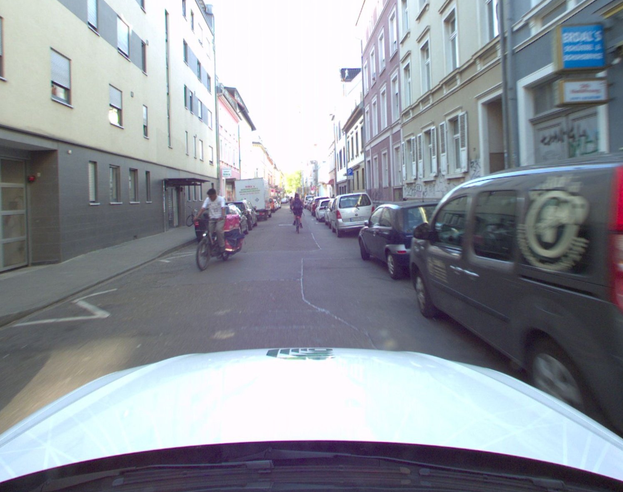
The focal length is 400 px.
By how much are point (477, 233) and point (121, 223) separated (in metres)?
14.0

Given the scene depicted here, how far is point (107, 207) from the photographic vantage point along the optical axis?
536 inches

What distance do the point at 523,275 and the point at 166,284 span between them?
6.40m

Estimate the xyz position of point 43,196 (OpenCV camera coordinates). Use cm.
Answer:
(-742, -137, 1076)

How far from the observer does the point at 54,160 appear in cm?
1067

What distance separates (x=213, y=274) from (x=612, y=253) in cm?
728

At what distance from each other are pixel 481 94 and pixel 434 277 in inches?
329

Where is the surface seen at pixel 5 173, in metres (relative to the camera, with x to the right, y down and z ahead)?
(-8.02, -1.88, 10.07)

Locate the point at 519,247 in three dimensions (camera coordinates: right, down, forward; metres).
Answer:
(1.44, 0.00, 2.92)

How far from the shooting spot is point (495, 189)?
3383 mm

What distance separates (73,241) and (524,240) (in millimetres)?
12164

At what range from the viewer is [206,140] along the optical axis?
29.5m

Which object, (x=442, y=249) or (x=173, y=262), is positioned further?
(x=173, y=262)

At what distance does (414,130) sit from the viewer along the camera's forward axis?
57.4 ft

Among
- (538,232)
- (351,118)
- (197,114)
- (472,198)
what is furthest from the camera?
(351,118)

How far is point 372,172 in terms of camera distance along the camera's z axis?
90.5ft

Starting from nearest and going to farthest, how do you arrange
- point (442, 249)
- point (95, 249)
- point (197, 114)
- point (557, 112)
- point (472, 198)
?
point (472, 198) → point (442, 249) → point (557, 112) → point (95, 249) → point (197, 114)

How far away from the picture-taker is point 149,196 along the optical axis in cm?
1784

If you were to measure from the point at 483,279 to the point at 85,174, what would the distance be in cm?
1244

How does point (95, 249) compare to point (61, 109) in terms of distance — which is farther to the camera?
point (95, 249)

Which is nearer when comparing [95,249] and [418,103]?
[95,249]

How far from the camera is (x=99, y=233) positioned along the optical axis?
43.1 feet

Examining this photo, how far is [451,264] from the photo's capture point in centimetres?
415
